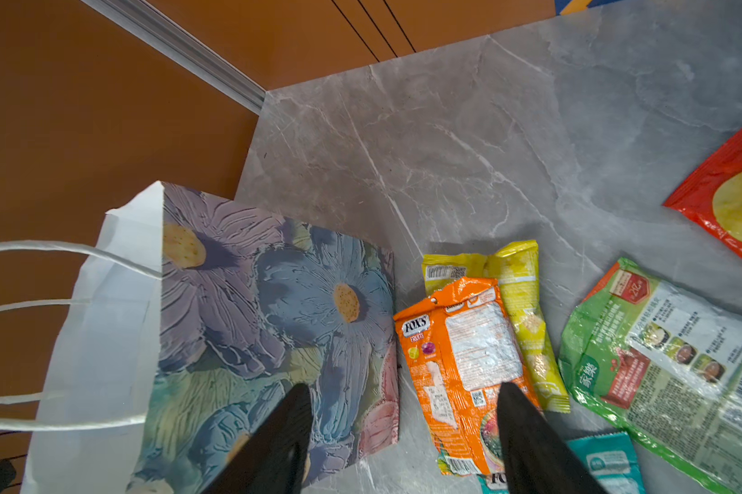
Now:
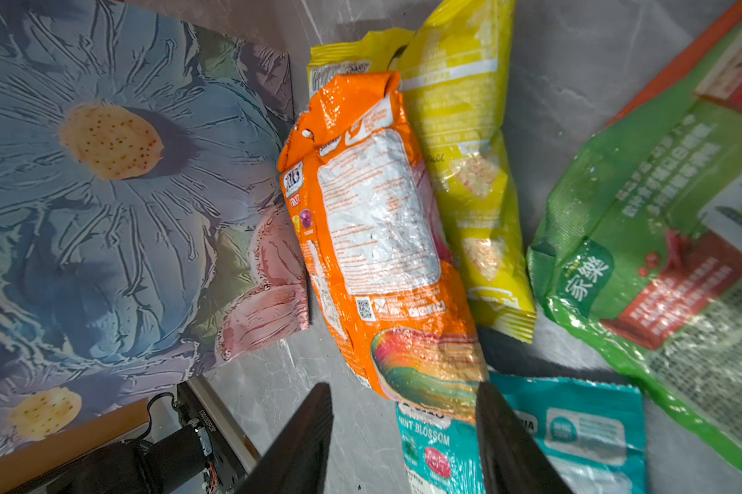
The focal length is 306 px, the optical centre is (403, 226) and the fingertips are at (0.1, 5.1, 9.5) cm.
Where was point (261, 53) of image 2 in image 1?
[384, 252]
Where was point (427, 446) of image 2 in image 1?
out of view
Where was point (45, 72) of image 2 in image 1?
[327, 269]
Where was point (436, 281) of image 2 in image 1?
[521, 375]
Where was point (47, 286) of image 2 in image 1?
[327, 379]
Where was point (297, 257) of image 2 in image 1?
[398, 380]
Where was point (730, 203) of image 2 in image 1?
[633, 334]
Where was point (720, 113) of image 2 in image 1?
[620, 300]
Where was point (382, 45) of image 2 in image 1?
[471, 260]
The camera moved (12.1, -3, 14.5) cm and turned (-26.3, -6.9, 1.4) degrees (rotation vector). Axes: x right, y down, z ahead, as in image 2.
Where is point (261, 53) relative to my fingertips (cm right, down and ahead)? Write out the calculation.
In image 1: (384, 252)
Lens distortion: small
Without the rotation = (384, 252) rotated by (26.3, 6.9, -1.4) degrees = (420, 106)
Shift in x = 420 − 261 = 159 px
Pixels from centre = 420 − 403 = 17 px
Depth = (focal length × move right − pixels from centre × move ahead) / shift = (306 × 12.1 − 17 × 14.5) / 159 = (3702.6 − 246.5) / 159 = 3456.1 / 159 = 21.7 cm
Right of the camera ≈ -10.1 cm
Down from the camera ≈ -11.4 cm
From the fingertips = (right, down, depth) − fingertips = (-10.1, -11.4, 21.7) − (0.1, 5.1, 9.5) = (-10.2, -16.5, 12.2) cm
Is that point where the fingertips would close? no
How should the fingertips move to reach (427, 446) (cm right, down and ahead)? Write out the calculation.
In image 1: out of view, so can't triangulate
Depth ≈ 16.9 cm
Right of the camera ≈ 1.3 cm
Down from the camera ≈ 11.4 cm
From the fingertips = (right, down, depth) − fingertips = (1.3, 11.4, 16.9) − (0.1, 5.1, 9.5) = (1.2, 6.3, 7.4) cm
Is that point where the fingertips would close? no
